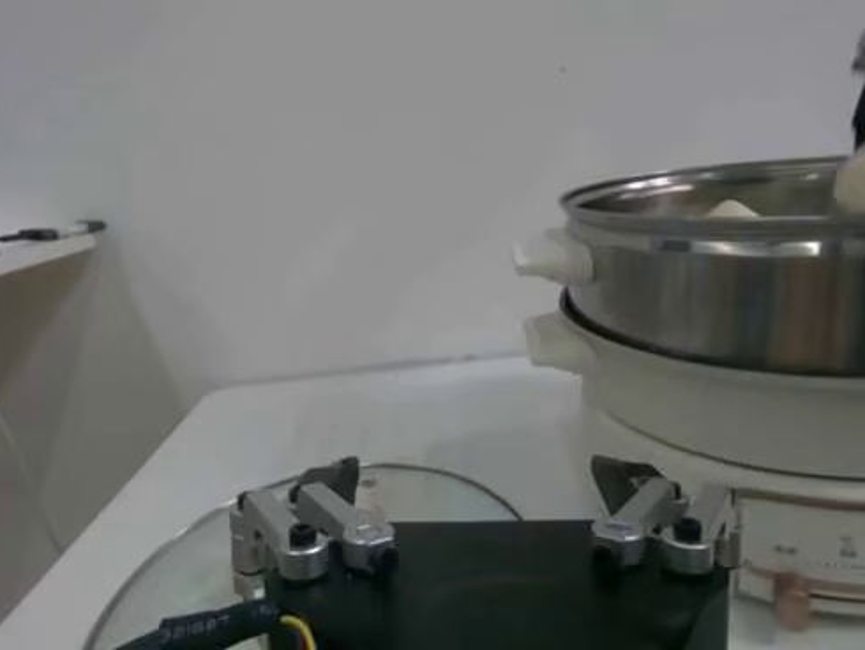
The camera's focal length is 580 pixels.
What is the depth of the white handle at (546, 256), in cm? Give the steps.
Actual size ~ 4.7 cm
Opposite edges: (512, 256), (590, 256)
Apparent size = 590 - 512 = 78 px
Distance = focal length * actual size / apparent size = 580 * 4.7 / 78 = 34.9 cm
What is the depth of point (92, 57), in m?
0.613
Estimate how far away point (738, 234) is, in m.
0.260
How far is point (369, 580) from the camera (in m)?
0.148
